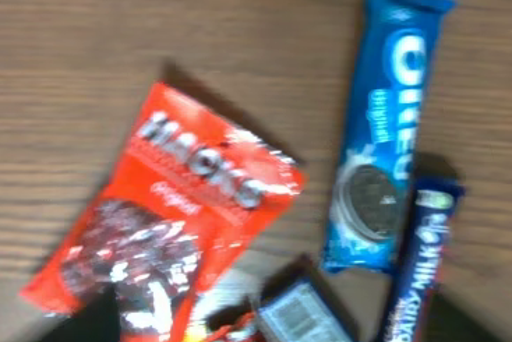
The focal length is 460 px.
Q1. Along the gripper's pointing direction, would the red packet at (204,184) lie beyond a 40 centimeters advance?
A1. no

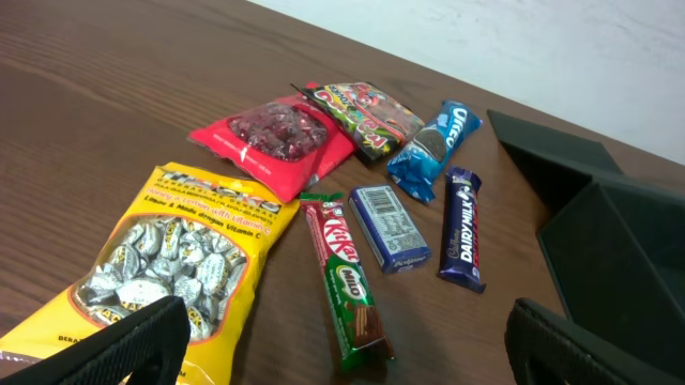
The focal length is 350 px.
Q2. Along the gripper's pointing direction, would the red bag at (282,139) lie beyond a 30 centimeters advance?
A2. no

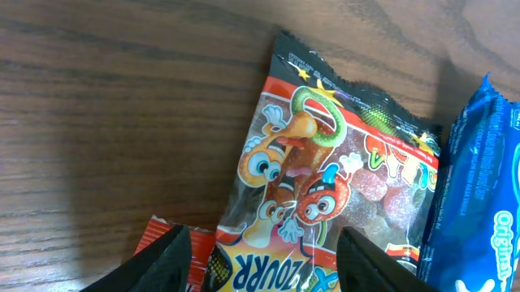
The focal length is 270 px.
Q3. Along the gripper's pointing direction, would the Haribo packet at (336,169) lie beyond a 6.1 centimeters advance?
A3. no

